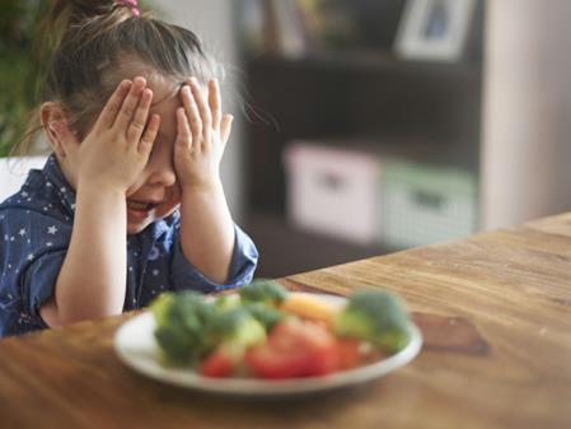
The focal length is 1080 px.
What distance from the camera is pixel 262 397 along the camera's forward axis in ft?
2.42

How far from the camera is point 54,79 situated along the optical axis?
50.6 inches

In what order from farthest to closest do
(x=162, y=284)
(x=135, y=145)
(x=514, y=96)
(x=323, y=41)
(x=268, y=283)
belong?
(x=323, y=41)
(x=514, y=96)
(x=162, y=284)
(x=135, y=145)
(x=268, y=283)

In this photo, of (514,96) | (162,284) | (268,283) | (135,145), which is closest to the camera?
(268,283)

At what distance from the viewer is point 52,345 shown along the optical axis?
35.0 inches

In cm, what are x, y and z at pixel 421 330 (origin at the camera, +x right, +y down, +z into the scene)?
(11, 10, 91)

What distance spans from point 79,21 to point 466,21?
1382mm

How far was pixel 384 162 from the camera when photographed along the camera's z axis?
2.76 m

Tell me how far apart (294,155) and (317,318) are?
222 centimetres

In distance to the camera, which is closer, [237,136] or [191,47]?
[191,47]

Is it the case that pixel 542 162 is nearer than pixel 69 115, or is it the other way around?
pixel 69 115

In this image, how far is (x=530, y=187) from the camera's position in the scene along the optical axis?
8.22 feet

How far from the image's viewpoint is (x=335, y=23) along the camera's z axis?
2944mm

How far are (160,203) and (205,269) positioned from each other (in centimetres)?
9

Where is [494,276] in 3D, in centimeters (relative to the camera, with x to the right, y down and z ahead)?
(21, 6, 108)

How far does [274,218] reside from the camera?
127 inches

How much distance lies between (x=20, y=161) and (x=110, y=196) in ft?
1.04

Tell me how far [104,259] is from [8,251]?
0.15m

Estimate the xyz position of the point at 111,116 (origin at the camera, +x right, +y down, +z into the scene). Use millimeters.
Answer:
(-175, -99, 1088)

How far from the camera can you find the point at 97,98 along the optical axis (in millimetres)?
1223

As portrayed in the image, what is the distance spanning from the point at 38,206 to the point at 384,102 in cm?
203

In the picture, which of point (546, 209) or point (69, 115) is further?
point (546, 209)

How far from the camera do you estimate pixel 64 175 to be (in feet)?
4.17
